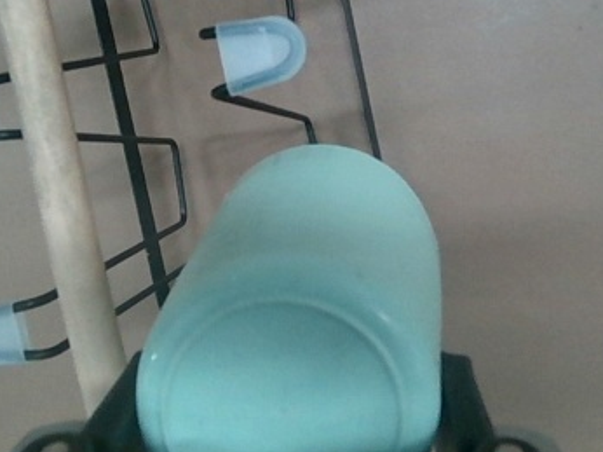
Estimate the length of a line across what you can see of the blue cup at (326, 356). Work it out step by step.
True span ≈ 5.2 cm
Endpoints: (179, 283), (437, 412)
Span in the image = √((437 − 179)² + (412 − 283)²) = 288 px
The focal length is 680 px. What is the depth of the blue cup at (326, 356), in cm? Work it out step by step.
Depth = focal length × true span / span in the image = 680 × 5.2 / 288 = 12.3 cm
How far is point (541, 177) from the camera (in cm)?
32.9
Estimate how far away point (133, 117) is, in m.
0.359
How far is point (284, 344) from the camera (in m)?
0.115
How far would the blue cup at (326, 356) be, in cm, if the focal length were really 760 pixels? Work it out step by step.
Depth = focal length × true span / span in the image = 760 × 5.2 / 288 = 13.7 cm
